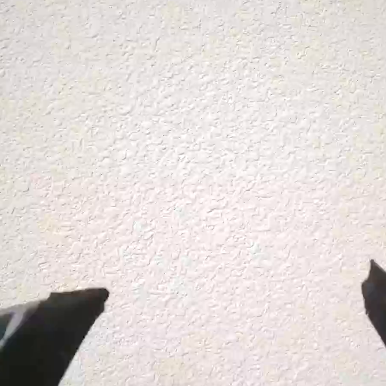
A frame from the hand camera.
How far off is the bare wall at pixel (223, 63) from whoever took this picture (millimetres)? Roughly is fine. Leave out the unit.
Answer: 296
Along the viewing direction, how far away is point (70, 226) (millimetres)? Roughly is fine. Leave out the unit.
Answer: 280
How far does the camera sit from point (338, 322) (millimetres)? Roughly is fine. Leave out the unit.
Answer: 295
